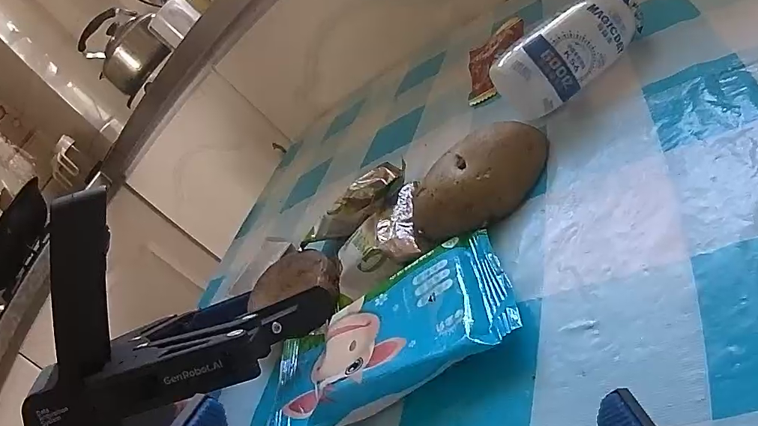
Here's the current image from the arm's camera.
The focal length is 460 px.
Suppose a calibration error shifted a marker from the potato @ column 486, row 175 to the cartoon cow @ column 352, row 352. In which direction is the shift, right or left?
1: right 2: left
Answer: 2
Placing cropped thumbnails of the cartoon cow and the potato side by side in their original left-to-right order, which would be at the left end, the cartoon cow or the potato?
1: the cartoon cow 2: the potato
Answer: 1
